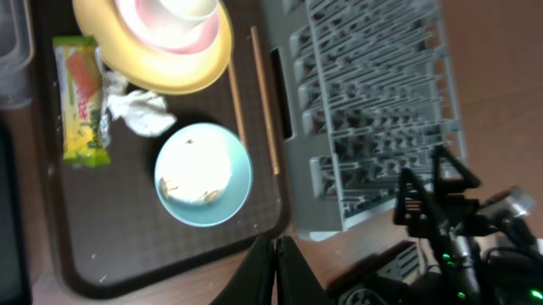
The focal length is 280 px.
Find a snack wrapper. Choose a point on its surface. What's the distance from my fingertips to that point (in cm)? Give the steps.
Where the fingertips would meet: at (271, 250), depth ≈ 9.5 cm
Snack wrapper: at (81, 97), depth ≈ 28.5 cm
Ahead = object depth − fingertip depth = 28.5 − 9.5 = 19.0 cm
Right of the fingertips ≈ -19.9 cm
Down from the fingertips ≈ -9.1 cm
Straight-line distance = √(ahead² + right² + down²) = √(19.0² + (-19.9)² + (-9.1)²) = 29.0 cm
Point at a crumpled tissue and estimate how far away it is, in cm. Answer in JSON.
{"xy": [140, 112], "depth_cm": 30.4}
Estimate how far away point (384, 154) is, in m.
0.573
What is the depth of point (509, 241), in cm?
32.7
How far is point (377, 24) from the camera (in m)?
0.599
